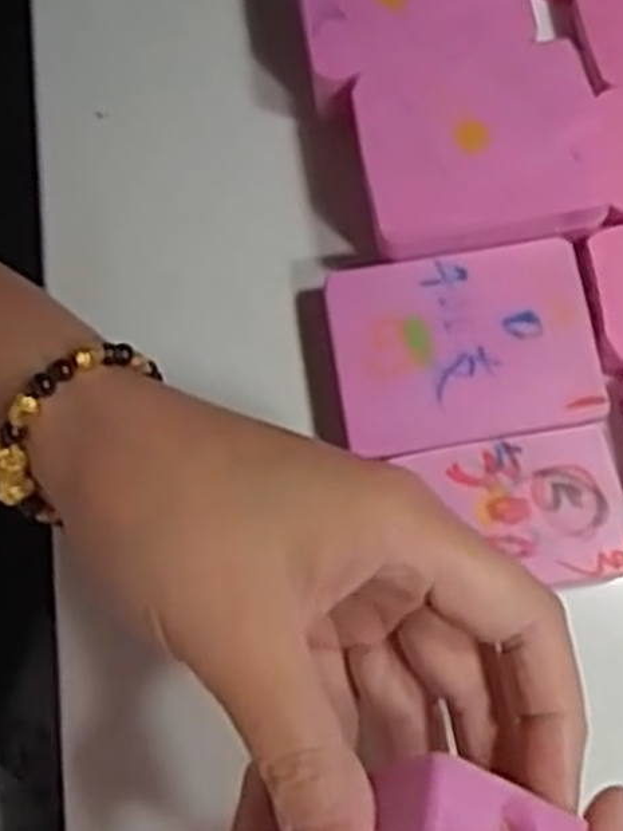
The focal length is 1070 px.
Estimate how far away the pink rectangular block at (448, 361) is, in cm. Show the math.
Edges: (333, 367), (593, 324)
Actual span ≈ 8.1 cm
Span in pixels = √((593 - 333)² + (367 - 324)²) = 264 px
Distance = focal length · actual span / span in pixels = 1070 · 8.1 / 264 = 32.8 cm
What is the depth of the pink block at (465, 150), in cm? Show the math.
Edges: (361, 165), (592, 131)
Actual span ≈ 7.2 cm
Span in pixels = √((592 - 361)² + (165 - 131)²) = 233 px
Distance = focal length · actual span / span in pixels = 1070 · 7.2 / 233 = 33.1 cm
